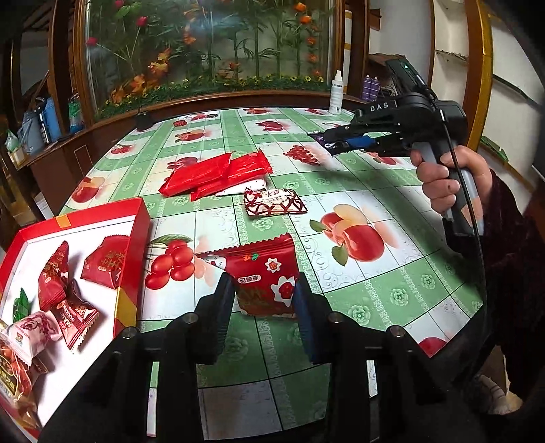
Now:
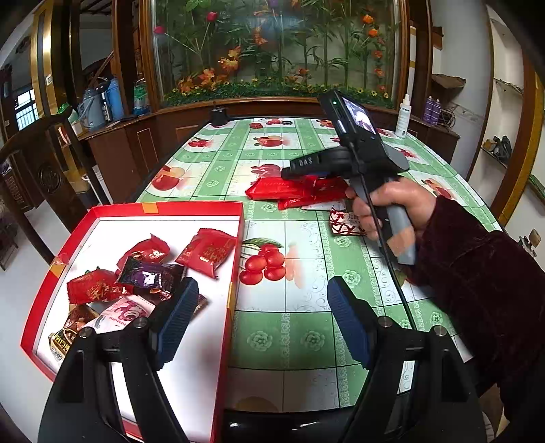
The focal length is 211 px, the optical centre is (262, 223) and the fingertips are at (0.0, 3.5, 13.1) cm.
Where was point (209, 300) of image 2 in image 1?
[106, 313]
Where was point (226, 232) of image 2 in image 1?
[130, 234]
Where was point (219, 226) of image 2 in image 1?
[122, 229]
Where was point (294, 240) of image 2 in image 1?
[205, 231]
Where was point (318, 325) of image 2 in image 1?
[238, 329]
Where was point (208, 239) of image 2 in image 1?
[107, 246]
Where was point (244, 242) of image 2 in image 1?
[151, 242]
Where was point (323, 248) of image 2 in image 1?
[238, 235]
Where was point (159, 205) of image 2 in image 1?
[70, 216]
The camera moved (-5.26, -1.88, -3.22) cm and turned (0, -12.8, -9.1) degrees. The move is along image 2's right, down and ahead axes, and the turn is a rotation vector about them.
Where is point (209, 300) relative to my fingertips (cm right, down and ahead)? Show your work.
Same point in image 1: (106, 313)
Lens distortion: too large to triangulate
Depth ~ 19.0 cm
Right of the camera ~ -5.0 cm
Down from the camera ~ 7.4 cm
Offset = (right, down, depth) - fingertips = (-5.0, 7.4, 19.0) - (0.0, 3.5, 13.1) = (-5.0, 3.9, 5.9) cm
Would the fingertips close on that exact spot? no
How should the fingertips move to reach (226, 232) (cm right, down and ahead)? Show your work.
Same point in image 1: (130, 234)
Lens distortion: too large to triangulate
Depth ~ 25.8 cm
Right of the camera = (x - centre x) * depth / focal length = (226 - 262) * 25.8 / 211 = -4.4 cm
Down from the camera = (y - centre y) * depth / focal length = (232 - 223) * 25.8 / 211 = 1.1 cm
Offset = (right, down, depth) - fingertips = (-4.4, 1.1, 25.8) - (0.0, 3.5, 13.1) = (-4.4, -2.4, 12.7) cm
Would the fingertips close on that exact spot? no
